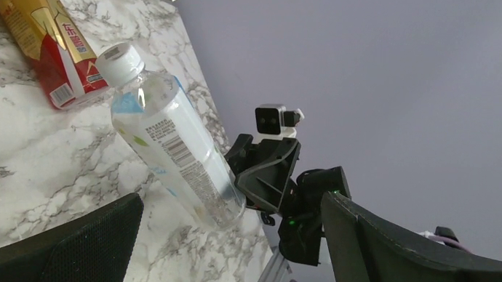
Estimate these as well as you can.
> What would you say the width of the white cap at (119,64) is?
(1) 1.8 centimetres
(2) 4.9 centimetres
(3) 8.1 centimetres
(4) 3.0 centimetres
(4) 3.0 centimetres
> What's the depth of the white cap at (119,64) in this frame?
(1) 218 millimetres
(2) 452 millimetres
(1) 218 millimetres
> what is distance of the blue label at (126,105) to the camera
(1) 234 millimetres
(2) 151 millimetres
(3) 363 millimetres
(1) 234 millimetres
